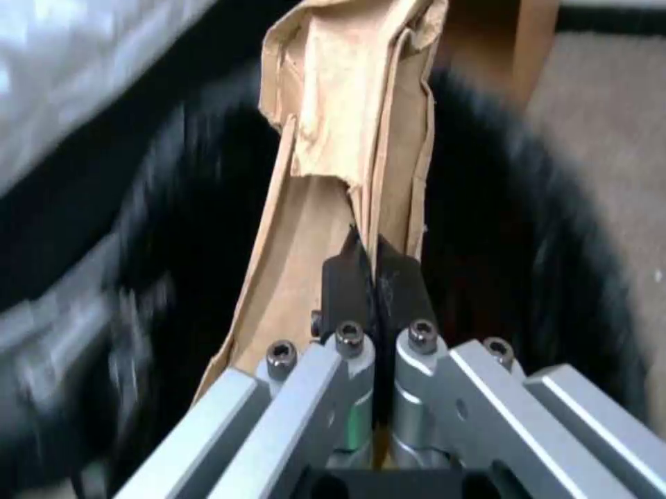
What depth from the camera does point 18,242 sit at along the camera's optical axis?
456 mm

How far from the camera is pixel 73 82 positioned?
1.414 ft

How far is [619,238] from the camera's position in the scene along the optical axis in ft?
1.748

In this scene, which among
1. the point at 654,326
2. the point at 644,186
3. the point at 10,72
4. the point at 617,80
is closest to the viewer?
the point at 10,72

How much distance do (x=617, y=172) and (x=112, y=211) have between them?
33.87 inches

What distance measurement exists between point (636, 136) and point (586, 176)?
120 mm

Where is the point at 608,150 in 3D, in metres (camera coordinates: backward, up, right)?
(-0.618, 0.139, 0.509)

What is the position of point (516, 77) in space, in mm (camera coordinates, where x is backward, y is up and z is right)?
(-637, 247, 348)

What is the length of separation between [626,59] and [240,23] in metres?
0.804

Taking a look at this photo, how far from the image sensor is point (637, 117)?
638mm

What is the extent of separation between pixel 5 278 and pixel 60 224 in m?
0.082

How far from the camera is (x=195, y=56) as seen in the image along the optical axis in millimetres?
570

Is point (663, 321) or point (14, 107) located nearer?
point (14, 107)

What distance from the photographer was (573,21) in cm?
77.9

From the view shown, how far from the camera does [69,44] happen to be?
0.415 meters

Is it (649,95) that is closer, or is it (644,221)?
(644,221)

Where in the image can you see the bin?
(542, 229)

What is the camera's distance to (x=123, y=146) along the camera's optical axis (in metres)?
0.518
